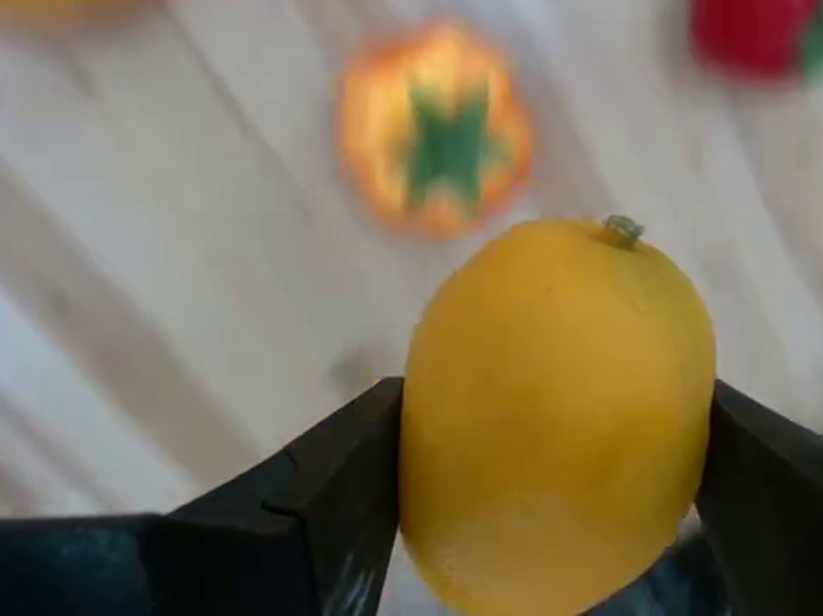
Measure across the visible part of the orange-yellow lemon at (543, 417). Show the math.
Physical span: about 5.0 cm
Edges: (402, 417), (709, 417)
Apparent span = 709 - 402 = 307 px
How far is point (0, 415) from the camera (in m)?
0.26
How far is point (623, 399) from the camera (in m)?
0.08
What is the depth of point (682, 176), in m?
0.28
